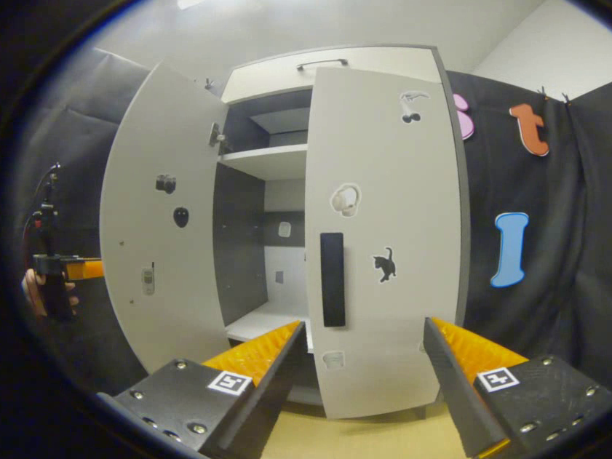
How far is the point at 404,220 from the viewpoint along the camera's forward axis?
35.5cm

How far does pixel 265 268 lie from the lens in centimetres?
78.9

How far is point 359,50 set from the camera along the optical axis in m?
0.41

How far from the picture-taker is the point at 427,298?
35.2 centimetres

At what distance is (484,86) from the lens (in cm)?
56.6

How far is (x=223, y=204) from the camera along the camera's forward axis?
549 mm

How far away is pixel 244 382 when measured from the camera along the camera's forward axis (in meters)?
0.07

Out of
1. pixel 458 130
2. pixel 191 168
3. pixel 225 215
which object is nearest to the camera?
pixel 458 130

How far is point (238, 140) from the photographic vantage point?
578mm

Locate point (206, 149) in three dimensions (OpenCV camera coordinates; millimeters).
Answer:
(-229, -192, 455)

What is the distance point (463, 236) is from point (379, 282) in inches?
6.95

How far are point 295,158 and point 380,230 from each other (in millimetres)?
295

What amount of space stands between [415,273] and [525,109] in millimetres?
971

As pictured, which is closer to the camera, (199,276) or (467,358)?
(467,358)

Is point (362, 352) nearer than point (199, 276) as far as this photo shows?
Yes

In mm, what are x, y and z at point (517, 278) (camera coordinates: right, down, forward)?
(767, 223, 584)

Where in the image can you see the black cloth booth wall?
[610, 250]

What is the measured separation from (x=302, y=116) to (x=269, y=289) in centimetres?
64.3
